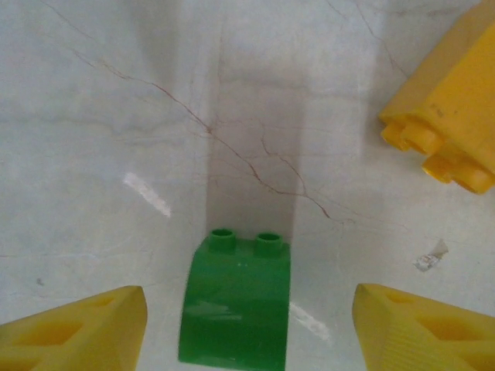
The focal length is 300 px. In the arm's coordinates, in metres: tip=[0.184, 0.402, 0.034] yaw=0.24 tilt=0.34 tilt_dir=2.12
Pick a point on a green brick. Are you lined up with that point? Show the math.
Green brick: at (236, 309)
Going straight down, the gripper lands at: (248, 301)
Error right in the image ≈ -0.003 m
Error up in the image ≈ 0.000 m
Image right, in the arm's axes = (cos(yaw), sin(yaw)) = (cos(0.24), sin(0.24)) = (0.971, 0.238)
Image up, in the arm's axes = (-sin(yaw), cos(yaw)) = (-0.238, 0.971)
Move = error right × image right + error up × image up = -0.003 × (0.971, 0.238) + 0.000 × (-0.238, 0.971) = (-0.003, -0.001) m
Goal = tip + move = (0.184, 0.402) + (-0.003, -0.001) = (0.181, 0.401) m
Distance to move = √((-0.003)² + (-0.001)²) = 0.003 m
Lined up (within 0.02 m)? 0.003 < 0.02, so yes
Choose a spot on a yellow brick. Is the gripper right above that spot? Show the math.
Yellow brick: at (448, 116)
Going straight down, the gripper lands at: (248, 301)
Error right in the image ≈ 0.047 m
Error up in the image ≈ 0.053 m
Image right, in the arm's axes = (cos(yaw), sin(yaw)) = (cos(0.24), sin(0.24)) = (0.971, 0.238)
Image up, in the arm's axes = (-sin(yaw), cos(yaw)) = (-0.238, 0.971)
Move = error right × image right + error up × image up = 0.047 × (0.971, 0.238) + 0.053 × (-0.238, 0.971) = (0.033, 0.063) m
Goal = tip + move = (0.184, 0.402) + (0.033, 0.063) = (0.217, 0.465) m
Distance to move = √(0.033² + 0.063²) = 0.071 m
Lined up (within 0.02 m)? 0.071 ≥ 0.02, so no
